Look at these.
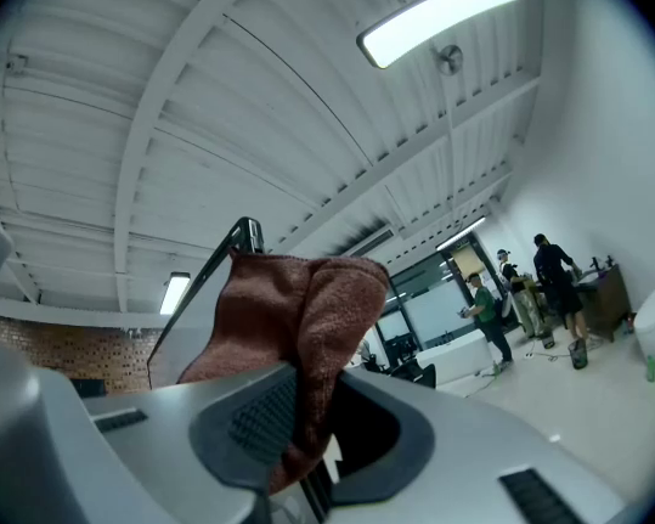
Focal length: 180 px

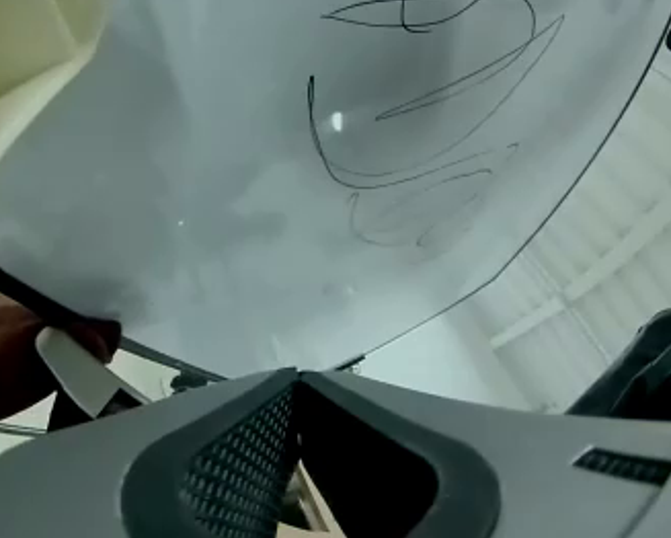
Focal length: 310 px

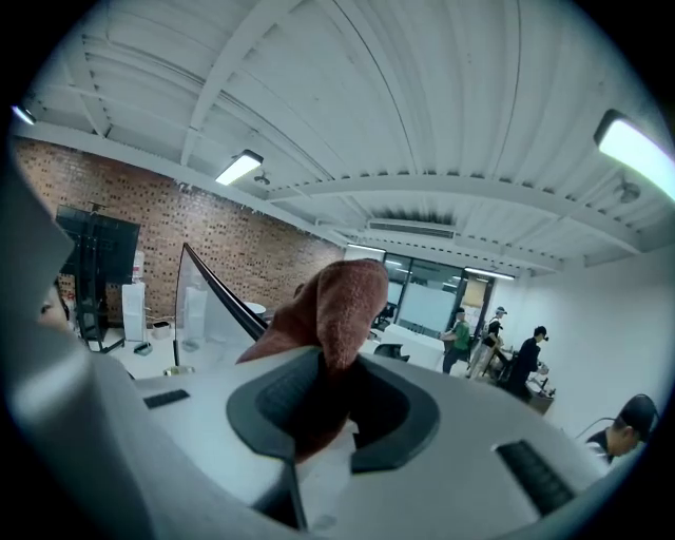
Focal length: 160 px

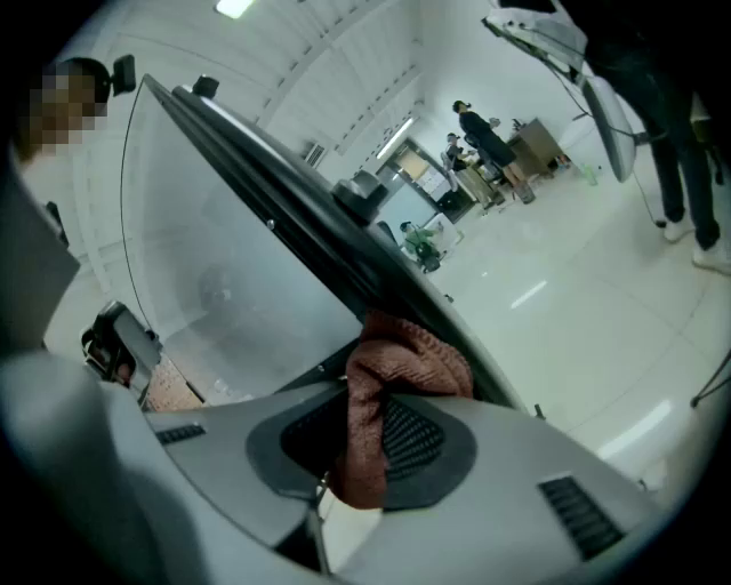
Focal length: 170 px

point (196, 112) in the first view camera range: 0.76 m
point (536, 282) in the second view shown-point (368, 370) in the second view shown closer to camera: point (536, 282) in the second view shown
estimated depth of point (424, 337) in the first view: 4.45 m
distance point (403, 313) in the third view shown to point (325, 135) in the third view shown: 5.06 m
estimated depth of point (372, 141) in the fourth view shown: 3.35 m
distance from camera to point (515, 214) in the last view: 1.79 m
